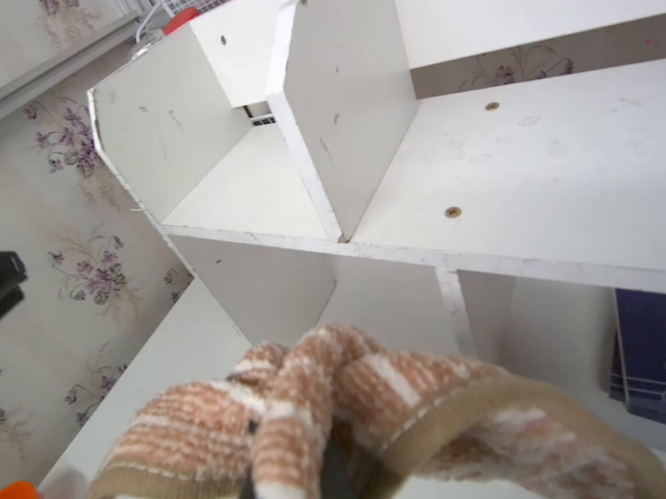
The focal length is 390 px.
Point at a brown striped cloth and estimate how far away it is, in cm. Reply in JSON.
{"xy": [417, 414], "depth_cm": 7.8}
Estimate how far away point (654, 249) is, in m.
0.14
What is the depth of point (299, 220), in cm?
25.2
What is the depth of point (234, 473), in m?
0.08
